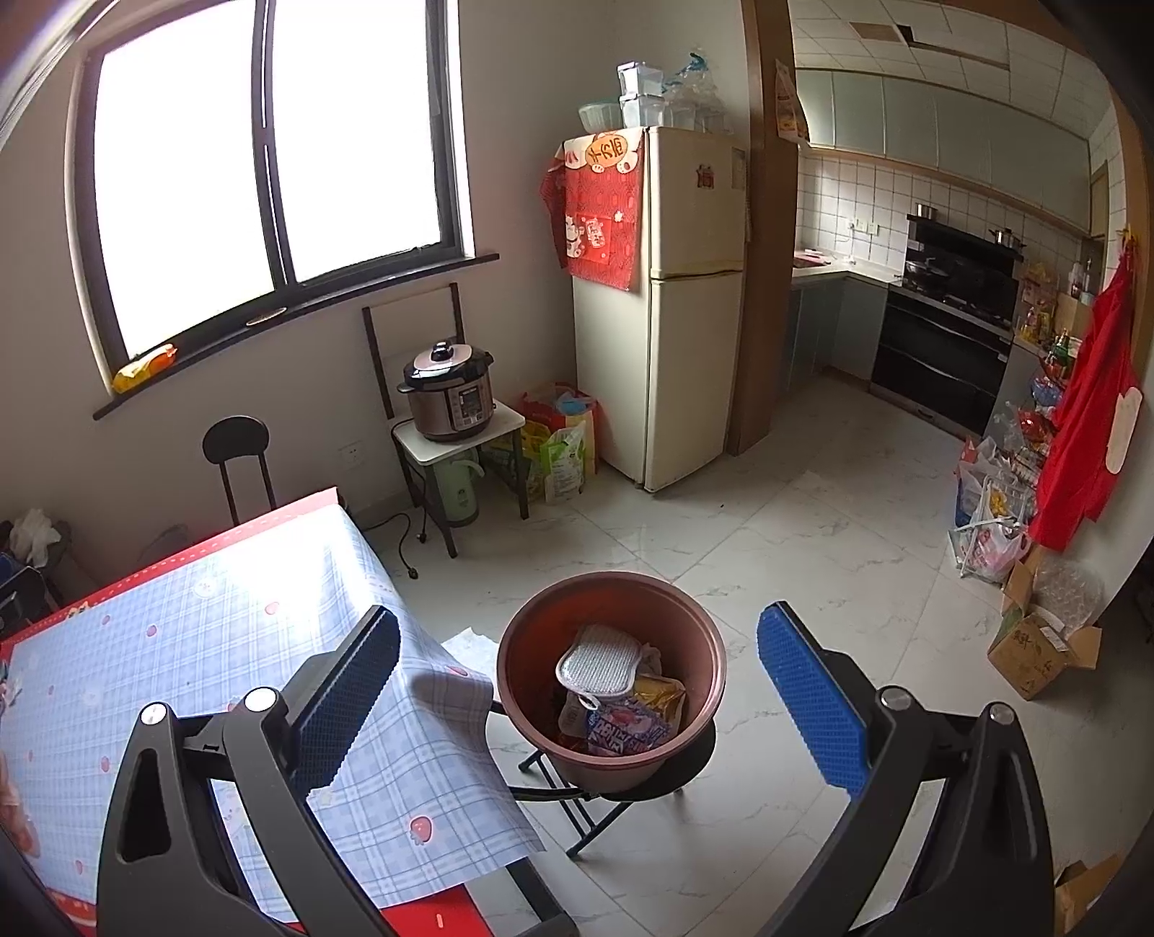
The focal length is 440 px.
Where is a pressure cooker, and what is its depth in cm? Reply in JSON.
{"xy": [448, 393], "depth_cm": 126.0}
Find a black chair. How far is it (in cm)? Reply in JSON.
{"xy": [236, 439], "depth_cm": 93.6}
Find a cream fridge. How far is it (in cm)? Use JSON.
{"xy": [671, 303], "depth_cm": 134.0}
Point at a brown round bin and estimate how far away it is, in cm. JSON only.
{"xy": [611, 671], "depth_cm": 49.5}
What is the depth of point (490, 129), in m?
1.234
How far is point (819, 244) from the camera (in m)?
2.776
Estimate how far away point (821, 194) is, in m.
2.542
